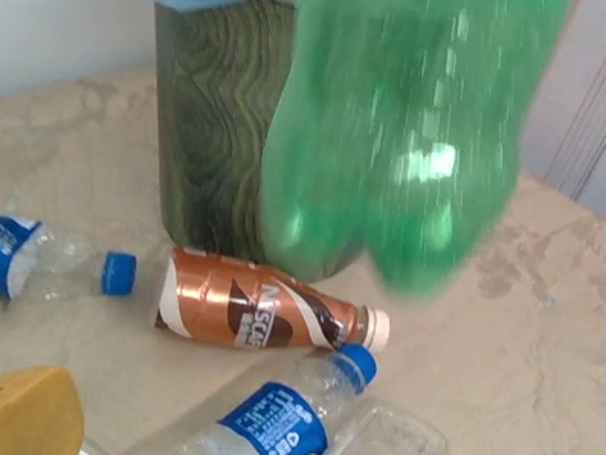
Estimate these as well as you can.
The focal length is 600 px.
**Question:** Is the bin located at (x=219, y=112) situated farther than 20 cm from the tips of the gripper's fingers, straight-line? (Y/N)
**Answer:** Y

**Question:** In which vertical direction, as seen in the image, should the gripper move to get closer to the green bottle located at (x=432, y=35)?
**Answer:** up

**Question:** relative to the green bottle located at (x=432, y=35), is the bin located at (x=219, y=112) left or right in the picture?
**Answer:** left

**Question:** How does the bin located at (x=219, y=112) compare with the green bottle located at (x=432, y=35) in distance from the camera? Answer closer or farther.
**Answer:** farther

